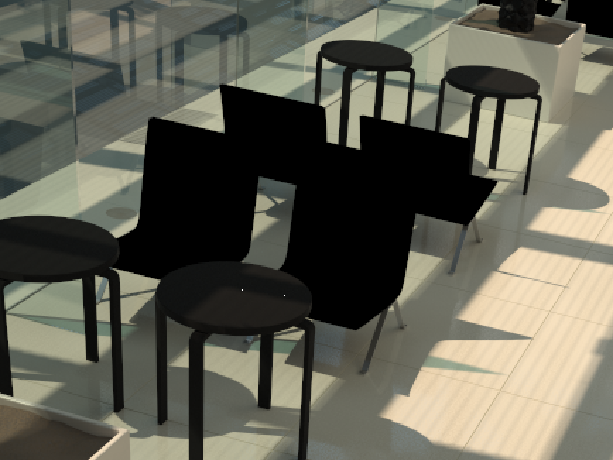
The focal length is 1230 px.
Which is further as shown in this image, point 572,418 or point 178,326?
point 178,326

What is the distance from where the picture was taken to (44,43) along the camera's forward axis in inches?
248

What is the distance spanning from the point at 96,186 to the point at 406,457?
280 cm

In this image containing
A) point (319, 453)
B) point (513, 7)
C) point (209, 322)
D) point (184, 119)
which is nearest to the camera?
point (209, 322)

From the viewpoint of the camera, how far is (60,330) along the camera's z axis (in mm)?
6853

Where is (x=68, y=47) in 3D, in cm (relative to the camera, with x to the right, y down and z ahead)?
(-109, -81, 626)

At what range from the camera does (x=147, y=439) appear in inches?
232

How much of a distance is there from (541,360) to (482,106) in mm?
4733

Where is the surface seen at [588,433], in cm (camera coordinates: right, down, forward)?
(144, 102, 620)

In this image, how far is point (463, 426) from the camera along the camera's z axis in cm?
618

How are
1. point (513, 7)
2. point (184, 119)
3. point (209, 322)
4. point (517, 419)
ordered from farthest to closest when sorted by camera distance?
point (513, 7)
point (184, 119)
point (517, 419)
point (209, 322)

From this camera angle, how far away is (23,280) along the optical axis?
18.6 ft

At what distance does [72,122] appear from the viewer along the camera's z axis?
639cm

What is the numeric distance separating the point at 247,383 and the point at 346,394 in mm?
514

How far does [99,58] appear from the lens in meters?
7.50

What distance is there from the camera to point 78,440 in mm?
4761

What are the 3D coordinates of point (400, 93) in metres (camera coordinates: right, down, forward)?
(0.85, -1.18, 11.50)

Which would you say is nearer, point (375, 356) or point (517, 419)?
point (517, 419)

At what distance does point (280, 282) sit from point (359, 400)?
94cm

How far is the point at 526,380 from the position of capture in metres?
6.69

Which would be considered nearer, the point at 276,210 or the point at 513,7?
the point at 276,210

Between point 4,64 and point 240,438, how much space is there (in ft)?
6.92

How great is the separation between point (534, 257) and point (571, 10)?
535 cm
